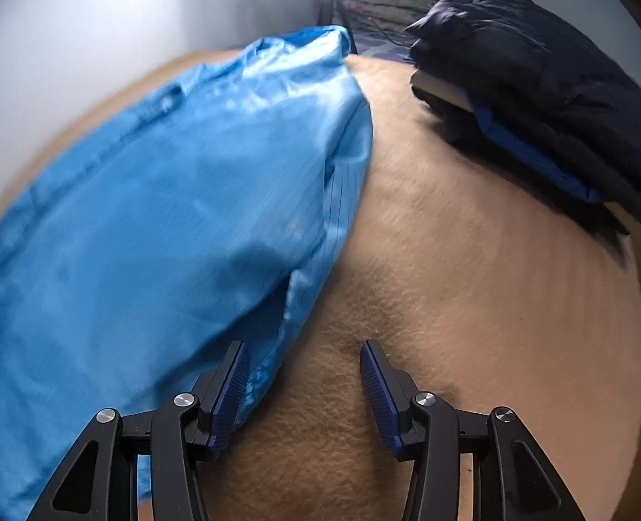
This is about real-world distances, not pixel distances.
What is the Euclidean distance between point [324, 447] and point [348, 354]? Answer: About 1.7 inches
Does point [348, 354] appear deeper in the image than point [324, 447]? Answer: Yes
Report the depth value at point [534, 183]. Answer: About 7.2 inches
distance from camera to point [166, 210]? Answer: About 6.5 inches
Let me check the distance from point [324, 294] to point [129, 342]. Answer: About 4.2 inches
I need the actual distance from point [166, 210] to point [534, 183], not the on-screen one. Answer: About 11.6 inches
